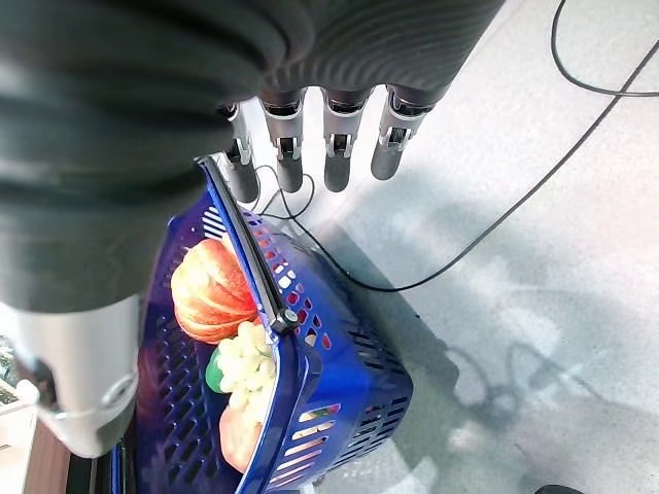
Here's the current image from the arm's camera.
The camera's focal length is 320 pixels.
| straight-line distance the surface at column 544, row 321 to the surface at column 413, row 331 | 19.0cm |
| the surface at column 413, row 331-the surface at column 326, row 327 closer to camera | The surface at column 326, row 327 |
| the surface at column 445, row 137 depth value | 64.6cm |
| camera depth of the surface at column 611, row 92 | 48.5cm |
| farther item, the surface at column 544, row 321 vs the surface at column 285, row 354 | The surface at column 544, row 321 |
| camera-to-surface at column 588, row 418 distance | 40.9cm |
